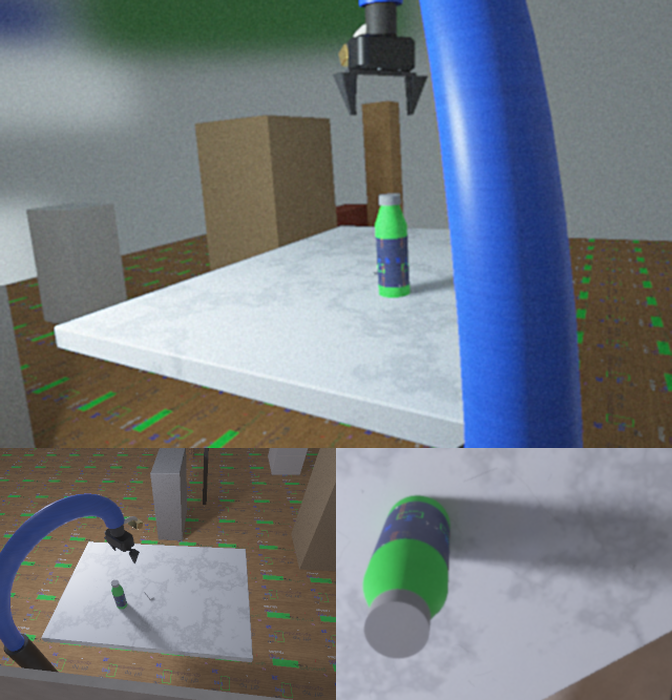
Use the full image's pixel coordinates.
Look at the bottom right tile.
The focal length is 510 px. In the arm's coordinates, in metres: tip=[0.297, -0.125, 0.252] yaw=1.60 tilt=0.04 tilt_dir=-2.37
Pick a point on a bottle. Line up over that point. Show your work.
Bottle: pixel (407, 577)
Where the gripper would land: (455, 451)
Offset right in the image ≈ -0.024 m
Offset up in the image ≈ -0.037 m
Image right, in the arm's axes = (cos(yaw), sin(yaw)) = (cos(1.60), sin(1.60)) = (-0.029, 1.000)
Image up, in the arm's axes = (-sin(yaw), cos(yaw)) = (-1.000, -0.029)
Move = offset right * image right + offset up * image up = -0.024 * (-0.029, 1.000) + (-0.037) * (-1.000, -0.029) = (0.038, -0.023) m
Target = tip + move = (0.297, -0.125) + (0.038, -0.023) = (0.335, -0.148) m
Length of the move = sqrt(0.038^2 + (-0.023)^2) = 0.044 m
Already lined up (within 0.02 m)? 0.044 >= 0.02, so no
